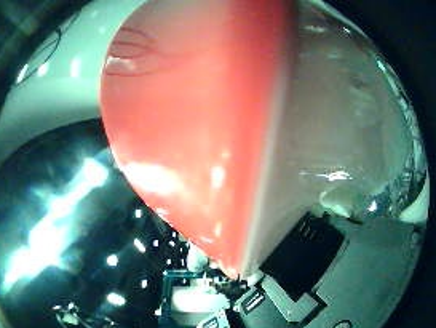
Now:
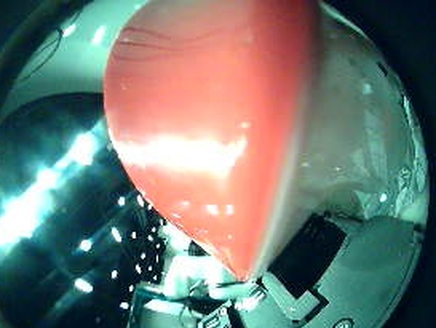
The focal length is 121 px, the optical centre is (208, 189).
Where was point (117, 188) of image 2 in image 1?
[132, 201]
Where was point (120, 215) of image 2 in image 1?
[140, 226]
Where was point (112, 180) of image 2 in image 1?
[125, 195]
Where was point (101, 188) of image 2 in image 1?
[116, 205]
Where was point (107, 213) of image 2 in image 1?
[128, 226]
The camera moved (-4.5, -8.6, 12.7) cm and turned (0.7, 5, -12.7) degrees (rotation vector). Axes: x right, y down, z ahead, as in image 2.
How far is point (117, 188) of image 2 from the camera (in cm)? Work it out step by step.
In image 1: (132, 201)
Lens distortion: too large to triangulate
Depth: about 307.4 cm
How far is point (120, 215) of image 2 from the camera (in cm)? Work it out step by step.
In image 1: (140, 226)
Lens distortion: too large to triangulate
Depth: about 325.3 cm
